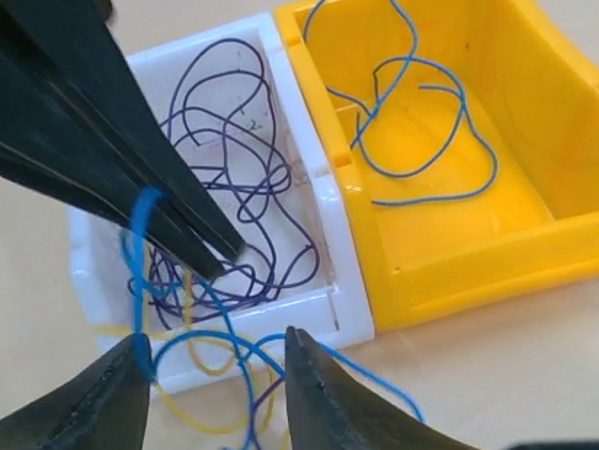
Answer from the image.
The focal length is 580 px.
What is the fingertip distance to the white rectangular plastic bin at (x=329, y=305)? Around 112 mm to the white rectangular plastic bin at (x=329, y=305).
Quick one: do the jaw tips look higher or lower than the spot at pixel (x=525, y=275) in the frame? In the frame, the jaw tips appear lower than the spot at pixel (x=525, y=275).
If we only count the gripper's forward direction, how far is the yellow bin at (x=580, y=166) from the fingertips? Approx. 118 mm.
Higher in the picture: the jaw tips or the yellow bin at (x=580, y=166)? The yellow bin at (x=580, y=166) is higher in the picture.
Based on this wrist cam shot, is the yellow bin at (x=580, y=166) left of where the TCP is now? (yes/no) no
